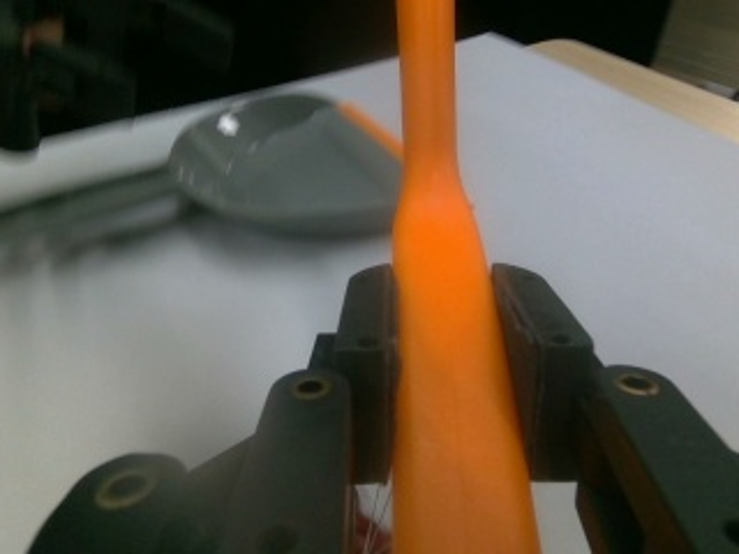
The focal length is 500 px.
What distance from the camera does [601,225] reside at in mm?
270

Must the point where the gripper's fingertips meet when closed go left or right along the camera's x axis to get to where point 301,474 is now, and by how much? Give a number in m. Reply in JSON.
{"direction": "left", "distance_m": 0.022}

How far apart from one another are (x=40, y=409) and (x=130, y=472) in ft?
0.645

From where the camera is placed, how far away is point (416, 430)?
0.076 meters

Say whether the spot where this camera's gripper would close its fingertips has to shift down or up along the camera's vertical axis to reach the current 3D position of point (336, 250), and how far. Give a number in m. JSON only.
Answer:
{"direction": "up", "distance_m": 0.023}

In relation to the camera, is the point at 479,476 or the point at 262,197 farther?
the point at 262,197

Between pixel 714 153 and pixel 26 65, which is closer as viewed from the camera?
pixel 26 65

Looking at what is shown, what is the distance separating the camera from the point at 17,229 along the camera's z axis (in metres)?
0.263

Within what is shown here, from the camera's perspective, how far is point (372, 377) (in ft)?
0.248

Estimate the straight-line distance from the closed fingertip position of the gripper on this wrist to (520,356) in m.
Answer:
0.034

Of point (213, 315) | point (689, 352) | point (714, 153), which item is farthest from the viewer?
point (714, 153)

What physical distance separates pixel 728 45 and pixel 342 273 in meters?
1.446

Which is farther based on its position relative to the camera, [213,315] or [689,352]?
[213,315]

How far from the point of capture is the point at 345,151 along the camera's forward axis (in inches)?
13.92

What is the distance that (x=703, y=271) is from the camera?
236 mm

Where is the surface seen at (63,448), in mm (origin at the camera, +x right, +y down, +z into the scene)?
(-121, 68, 204)

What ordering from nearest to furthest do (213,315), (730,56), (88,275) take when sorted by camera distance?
(213,315) → (88,275) → (730,56)

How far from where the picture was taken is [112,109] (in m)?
0.211

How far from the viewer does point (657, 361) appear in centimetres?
20.1

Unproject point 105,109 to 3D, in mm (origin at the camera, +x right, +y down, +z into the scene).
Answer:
(-108, -69, 211)

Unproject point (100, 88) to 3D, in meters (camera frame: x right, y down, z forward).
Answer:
(-0.108, -0.076, 0.206)

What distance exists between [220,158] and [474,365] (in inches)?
11.73

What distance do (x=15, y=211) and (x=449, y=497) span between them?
0.290 meters

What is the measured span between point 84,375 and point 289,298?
0.320ft

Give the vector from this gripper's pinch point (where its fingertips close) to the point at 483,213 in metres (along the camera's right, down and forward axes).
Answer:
(0.052, -0.045, 0.178)

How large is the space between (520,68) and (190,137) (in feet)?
0.970

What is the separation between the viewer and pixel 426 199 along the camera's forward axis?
0.348 ft
